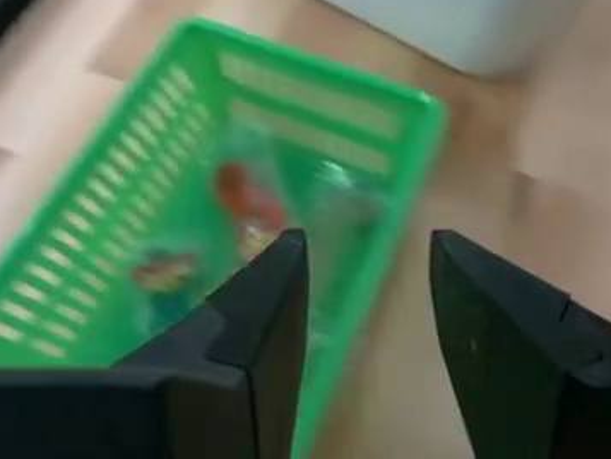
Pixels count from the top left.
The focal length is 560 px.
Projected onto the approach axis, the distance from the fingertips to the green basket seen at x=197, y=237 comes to 4 in.
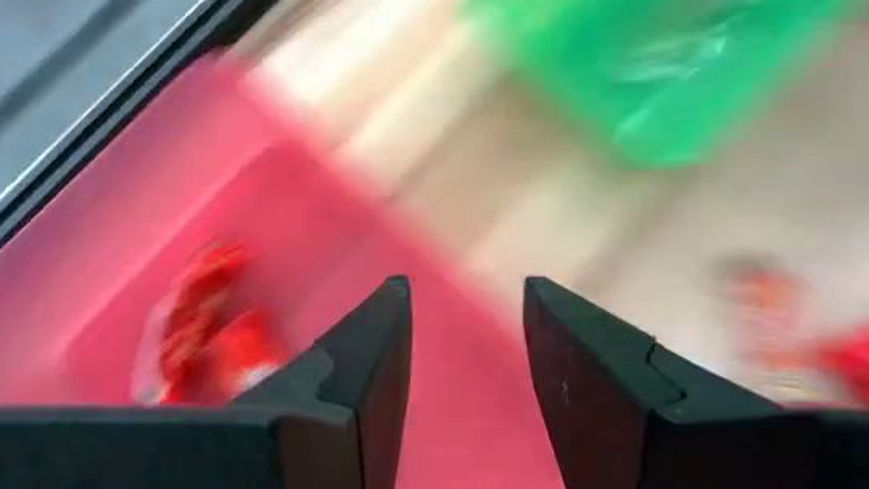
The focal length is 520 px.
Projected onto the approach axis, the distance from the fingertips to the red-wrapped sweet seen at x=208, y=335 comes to 5 in.
